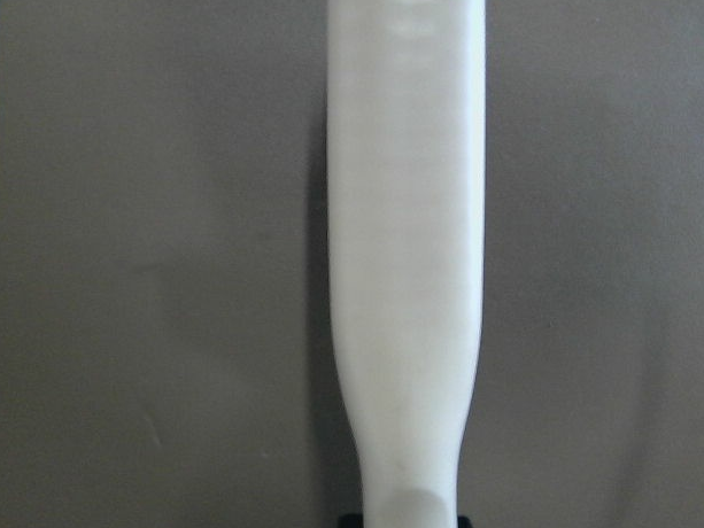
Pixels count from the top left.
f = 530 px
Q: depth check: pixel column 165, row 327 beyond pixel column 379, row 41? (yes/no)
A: yes
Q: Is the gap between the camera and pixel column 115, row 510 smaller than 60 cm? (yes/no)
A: yes
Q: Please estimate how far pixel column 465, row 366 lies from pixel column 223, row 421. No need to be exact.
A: 13 cm
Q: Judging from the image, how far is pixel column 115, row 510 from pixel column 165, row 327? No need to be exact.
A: 8 cm
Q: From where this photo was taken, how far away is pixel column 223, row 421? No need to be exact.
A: 22 cm
